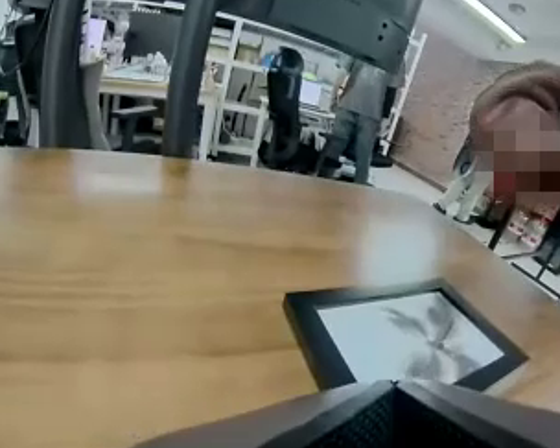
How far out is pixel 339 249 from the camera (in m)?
0.275

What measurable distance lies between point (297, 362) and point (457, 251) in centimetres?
28.8

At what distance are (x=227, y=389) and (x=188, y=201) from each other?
228mm

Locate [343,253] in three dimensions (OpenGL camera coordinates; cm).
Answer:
(6.1, -2.9, -27.0)

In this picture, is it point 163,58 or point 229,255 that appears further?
point 163,58

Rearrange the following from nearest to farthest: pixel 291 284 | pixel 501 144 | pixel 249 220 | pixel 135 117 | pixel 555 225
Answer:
pixel 501 144 → pixel 291 284 → pixel 249 220 → pixel 135 117 → pixel 555 225

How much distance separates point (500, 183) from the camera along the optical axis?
0.117 metres

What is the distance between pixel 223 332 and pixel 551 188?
20.5cm

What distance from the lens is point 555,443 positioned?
1.19 inches

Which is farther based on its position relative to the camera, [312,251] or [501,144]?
[312,251]

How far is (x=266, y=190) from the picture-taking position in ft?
1.286

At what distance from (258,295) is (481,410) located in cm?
15.9

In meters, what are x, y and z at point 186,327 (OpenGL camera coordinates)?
(-0.057, -0.059, -0.167)

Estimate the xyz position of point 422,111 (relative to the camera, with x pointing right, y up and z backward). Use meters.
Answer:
(2.456, 2.123, -4.416)

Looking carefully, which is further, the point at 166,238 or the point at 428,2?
the point at 428,2

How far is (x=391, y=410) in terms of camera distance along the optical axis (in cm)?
8.5

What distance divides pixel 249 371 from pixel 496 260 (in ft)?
1.202

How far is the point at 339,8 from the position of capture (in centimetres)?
48.5

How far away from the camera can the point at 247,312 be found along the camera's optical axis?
0.601ft

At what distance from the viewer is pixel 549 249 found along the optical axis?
2055mm

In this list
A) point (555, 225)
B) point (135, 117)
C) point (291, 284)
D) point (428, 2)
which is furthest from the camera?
point (428, 2)

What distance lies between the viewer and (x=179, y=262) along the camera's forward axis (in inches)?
8.72

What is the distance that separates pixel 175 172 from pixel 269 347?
0.308m
